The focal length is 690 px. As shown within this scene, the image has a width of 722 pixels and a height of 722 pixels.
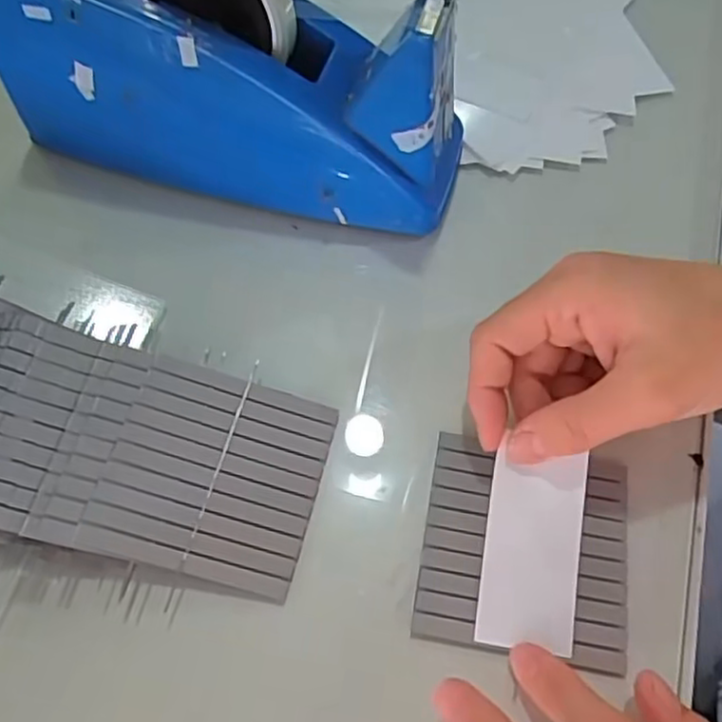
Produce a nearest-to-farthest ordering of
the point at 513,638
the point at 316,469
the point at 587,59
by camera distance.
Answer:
1. the point at 513,638
2. the point at 316,469
3. the point at 587,59

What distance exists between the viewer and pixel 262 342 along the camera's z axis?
308 millimetres

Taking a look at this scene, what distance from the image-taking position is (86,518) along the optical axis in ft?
0.854

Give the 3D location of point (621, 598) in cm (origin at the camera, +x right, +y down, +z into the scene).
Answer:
(9.8, 8.9, 25.9)

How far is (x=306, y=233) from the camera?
0.338m

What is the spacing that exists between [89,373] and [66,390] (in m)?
0.010

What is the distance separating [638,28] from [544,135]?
11.9 cm

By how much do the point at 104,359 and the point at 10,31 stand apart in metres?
0.147

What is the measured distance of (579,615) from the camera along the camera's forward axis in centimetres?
25.7

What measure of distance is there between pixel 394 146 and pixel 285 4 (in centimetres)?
7.2

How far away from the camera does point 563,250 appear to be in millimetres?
346

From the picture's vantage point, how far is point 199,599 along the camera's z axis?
26.4cm

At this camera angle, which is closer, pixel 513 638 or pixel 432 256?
pixel 513 638

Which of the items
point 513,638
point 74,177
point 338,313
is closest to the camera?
point 513,638

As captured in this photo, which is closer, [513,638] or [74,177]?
[513,638]

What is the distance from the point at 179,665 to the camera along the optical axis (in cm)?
25.7

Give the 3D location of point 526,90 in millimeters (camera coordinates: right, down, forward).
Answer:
(93, -152, 376)

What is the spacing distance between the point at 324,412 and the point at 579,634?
129mm

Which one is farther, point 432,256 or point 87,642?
point 432,256

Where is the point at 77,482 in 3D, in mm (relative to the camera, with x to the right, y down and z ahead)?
(-104, 44, 264)

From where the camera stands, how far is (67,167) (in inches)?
14.05

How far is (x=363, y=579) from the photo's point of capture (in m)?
0.265

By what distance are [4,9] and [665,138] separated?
0.327 metres
